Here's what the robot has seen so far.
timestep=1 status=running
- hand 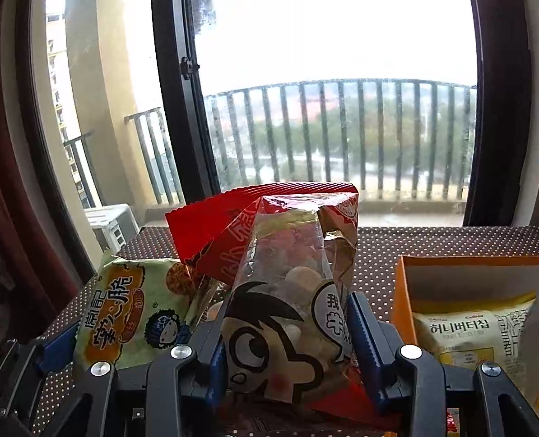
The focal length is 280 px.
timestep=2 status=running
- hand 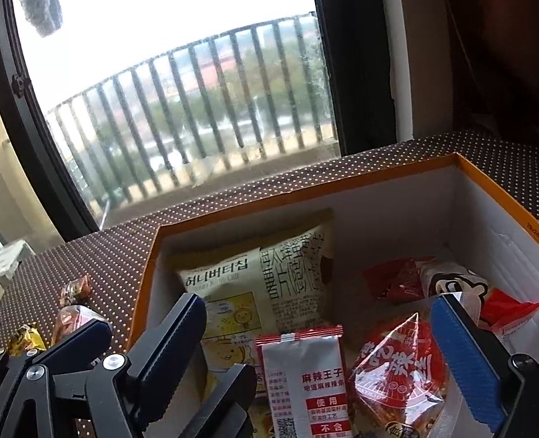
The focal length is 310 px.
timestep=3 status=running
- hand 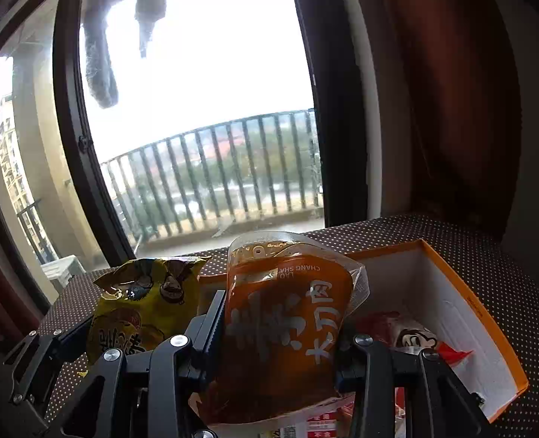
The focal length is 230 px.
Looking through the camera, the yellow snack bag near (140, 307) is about 103 mm away.
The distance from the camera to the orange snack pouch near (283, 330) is 79 mm.
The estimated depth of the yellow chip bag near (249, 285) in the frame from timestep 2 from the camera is 210 mm.
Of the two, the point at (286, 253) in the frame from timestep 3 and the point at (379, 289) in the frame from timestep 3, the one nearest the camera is the point at (286, 253) in the frame from timestep 3.
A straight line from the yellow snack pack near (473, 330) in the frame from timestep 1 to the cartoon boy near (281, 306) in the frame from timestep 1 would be 172 mm long.
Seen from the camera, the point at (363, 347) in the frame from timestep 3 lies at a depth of 67 mm.
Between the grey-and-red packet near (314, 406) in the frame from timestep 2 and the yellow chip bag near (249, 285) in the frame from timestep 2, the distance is 91 mm.
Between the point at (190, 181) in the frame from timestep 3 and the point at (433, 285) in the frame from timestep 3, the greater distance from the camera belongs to the point at (190, 181) in the frame from timestep 3.
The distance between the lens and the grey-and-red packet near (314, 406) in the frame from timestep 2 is 155 mm.
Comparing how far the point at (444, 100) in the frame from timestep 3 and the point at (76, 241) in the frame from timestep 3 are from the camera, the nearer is the point at (444, 100) in the frame from timestep 3.
